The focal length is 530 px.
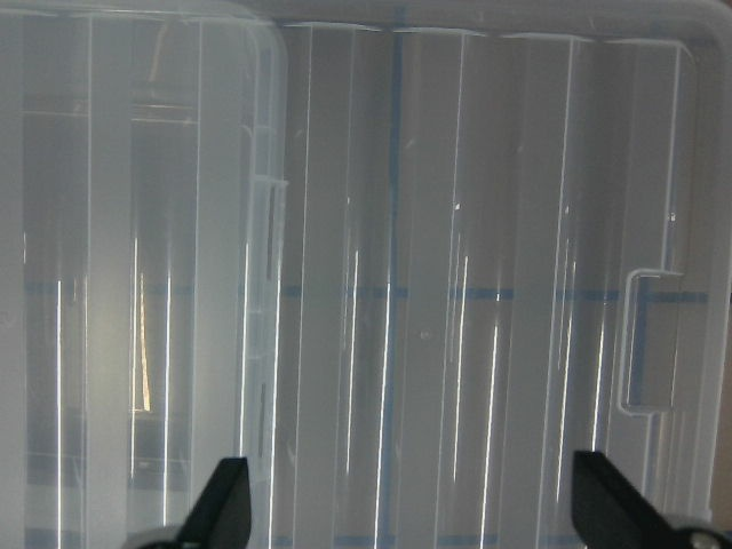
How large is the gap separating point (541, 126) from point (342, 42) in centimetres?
19.6

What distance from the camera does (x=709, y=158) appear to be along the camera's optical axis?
498mm

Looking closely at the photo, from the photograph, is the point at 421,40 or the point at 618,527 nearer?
the point at 618,527

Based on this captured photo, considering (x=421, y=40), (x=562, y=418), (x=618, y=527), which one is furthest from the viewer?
(x=562, y=418)

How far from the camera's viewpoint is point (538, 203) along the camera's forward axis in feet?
1.622

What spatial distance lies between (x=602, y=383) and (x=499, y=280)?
0.143 m

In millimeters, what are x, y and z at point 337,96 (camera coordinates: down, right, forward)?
(-160, -27, 477)

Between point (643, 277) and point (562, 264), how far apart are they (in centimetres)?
8.0

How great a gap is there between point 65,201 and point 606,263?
1.622 ft

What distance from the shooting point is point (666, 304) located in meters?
0.508

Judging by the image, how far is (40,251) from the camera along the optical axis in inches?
18.41

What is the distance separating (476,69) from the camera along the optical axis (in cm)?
48.1

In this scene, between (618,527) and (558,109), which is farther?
(558,109)

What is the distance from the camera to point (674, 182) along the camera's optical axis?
49.9cm

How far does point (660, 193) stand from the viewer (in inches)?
19.65

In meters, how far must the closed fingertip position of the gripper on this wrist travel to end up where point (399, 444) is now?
0.362

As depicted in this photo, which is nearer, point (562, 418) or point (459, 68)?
point (459, 68)

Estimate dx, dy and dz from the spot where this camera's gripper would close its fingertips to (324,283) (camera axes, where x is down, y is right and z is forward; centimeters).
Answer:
(-5.0, -5.2, 33.0)

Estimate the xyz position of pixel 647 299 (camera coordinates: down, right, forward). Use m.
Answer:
(0.023, 0.267, 0.507)

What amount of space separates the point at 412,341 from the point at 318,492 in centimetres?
17.0

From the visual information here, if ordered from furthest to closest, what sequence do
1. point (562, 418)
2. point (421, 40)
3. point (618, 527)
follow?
1. point (562, 418)
2. point (421, 40)
3. point (618, 527)

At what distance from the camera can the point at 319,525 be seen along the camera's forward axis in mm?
509

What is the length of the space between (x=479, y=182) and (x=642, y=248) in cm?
16.8

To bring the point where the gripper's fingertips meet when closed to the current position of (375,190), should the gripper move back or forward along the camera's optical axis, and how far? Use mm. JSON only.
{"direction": "forward", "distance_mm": 326}

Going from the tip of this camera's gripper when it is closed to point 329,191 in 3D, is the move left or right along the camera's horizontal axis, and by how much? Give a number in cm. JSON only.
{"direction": "left", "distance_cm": 4.7}

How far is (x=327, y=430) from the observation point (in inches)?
19.76

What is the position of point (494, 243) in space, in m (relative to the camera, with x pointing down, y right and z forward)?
(-0.029, 0.118, 0.496)
